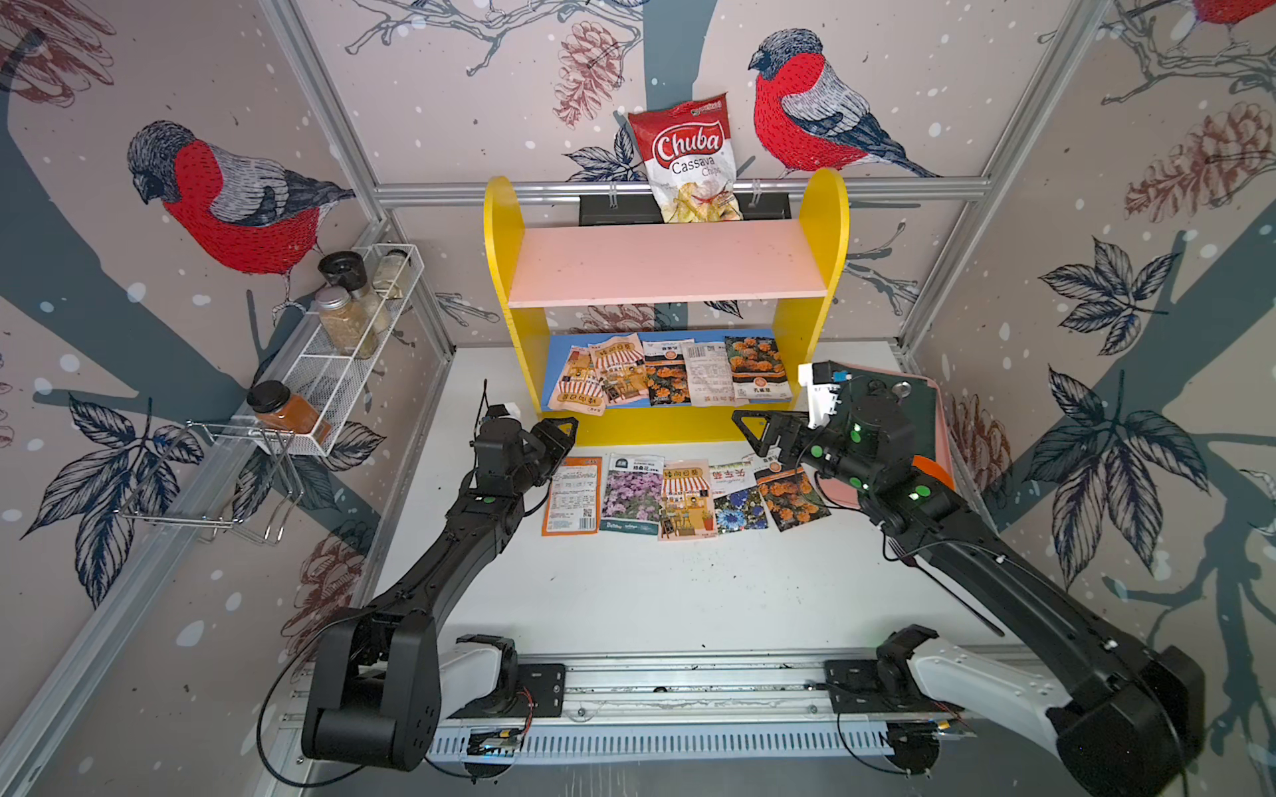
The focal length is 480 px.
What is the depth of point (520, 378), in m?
0.871
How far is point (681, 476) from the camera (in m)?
0.988
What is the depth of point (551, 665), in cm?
76.6
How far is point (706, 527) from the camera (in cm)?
92.0
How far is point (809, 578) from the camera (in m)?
0.867
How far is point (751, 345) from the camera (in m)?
1.028
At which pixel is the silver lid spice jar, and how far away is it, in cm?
(344, 323), 72.5 cm
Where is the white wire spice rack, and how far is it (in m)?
(333, 356), 0.786 m
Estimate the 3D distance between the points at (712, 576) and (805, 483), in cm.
27.2
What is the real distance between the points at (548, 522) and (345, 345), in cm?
46.2
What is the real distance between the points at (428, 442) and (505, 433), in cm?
48.6
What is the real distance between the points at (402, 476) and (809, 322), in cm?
90.0
